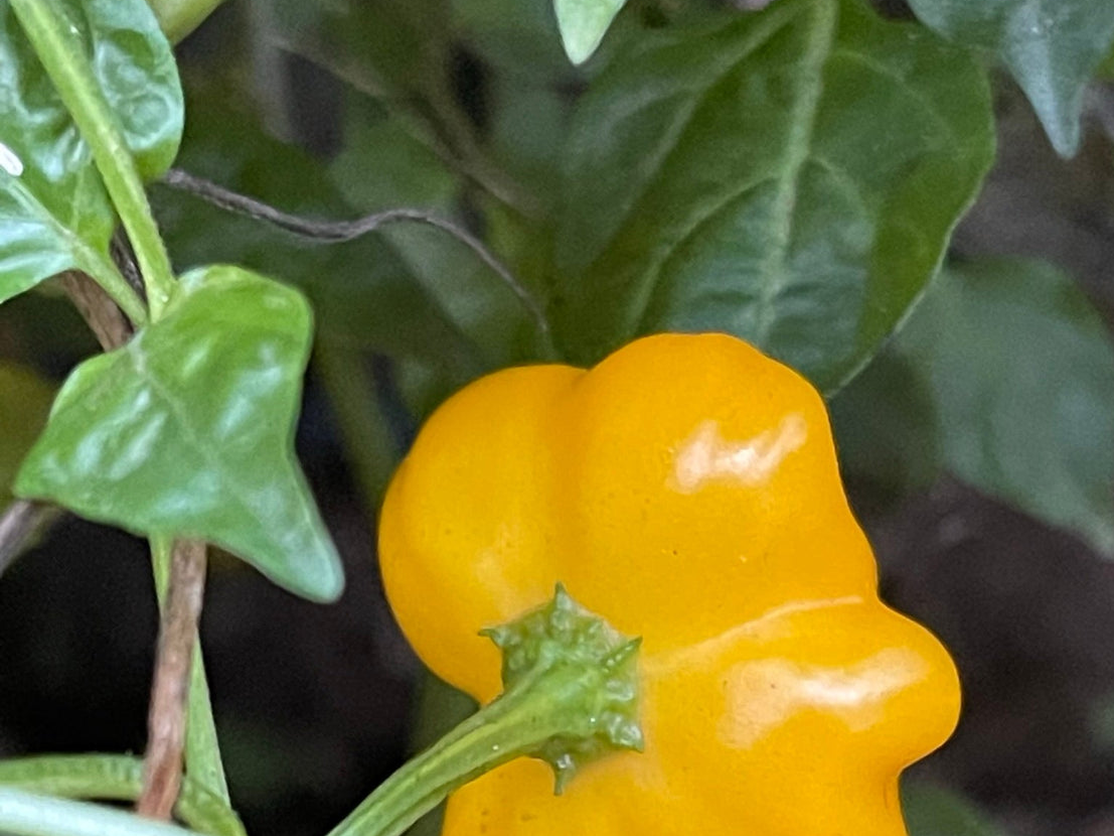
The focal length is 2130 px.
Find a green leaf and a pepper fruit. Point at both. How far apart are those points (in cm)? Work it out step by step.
Green leaf: at (768, 184), depth ≈ 17.6 cm
Pepper fruit: at (715, 665), depth ≈ 16.6 cm
Offset in the image plane ≈ 3.9 cm
Depth offset = 17.6 − 16.6 = 1.0 cm
Distance = √(offset in the image plane² + depth offset²) = √(3.9² + 1.0²) = 4.0 cm
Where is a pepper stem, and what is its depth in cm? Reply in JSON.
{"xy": [525, 718], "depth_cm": 16.2}
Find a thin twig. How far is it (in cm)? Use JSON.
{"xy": [161, 744], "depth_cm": 13.9}
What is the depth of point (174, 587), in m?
0.14
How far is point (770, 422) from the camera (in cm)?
15.8
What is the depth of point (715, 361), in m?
0.16
